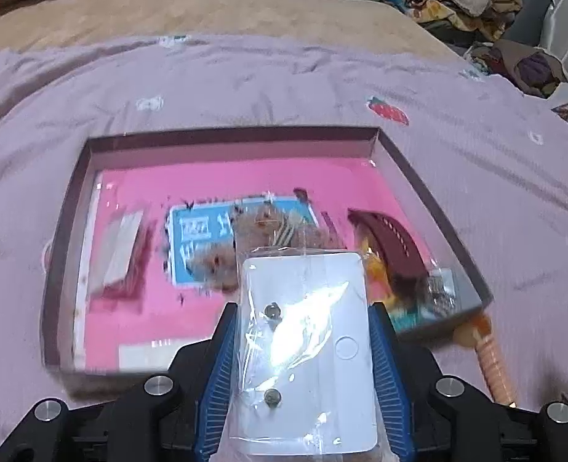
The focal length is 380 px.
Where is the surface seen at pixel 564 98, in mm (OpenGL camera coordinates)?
(1181, 561, -1211)

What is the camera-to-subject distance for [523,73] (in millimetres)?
1282

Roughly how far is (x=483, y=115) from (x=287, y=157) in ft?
1.242

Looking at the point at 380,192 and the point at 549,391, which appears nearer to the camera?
the point at 549,391

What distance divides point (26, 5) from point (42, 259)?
108.1cm

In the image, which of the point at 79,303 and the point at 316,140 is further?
the point at 316,140

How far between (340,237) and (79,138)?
29.1cm

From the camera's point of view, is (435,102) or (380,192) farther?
(435,102)

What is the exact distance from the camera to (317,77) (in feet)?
1.745

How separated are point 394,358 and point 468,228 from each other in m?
0.305

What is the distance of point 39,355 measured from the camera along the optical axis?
20.8 cm

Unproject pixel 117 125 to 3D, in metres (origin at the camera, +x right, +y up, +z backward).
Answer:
(-0.186, 0.115, -0.383)

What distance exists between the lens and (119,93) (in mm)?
426

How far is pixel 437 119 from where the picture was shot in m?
0.496

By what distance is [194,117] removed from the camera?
410 mm

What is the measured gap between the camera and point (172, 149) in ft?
1.147

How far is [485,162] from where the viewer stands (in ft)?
1.413

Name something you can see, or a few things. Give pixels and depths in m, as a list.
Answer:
- quilt [242,90]: 0.469 m
- white earring card [306,355]: 0.108 m
- tray [217,177]: 0.353 m
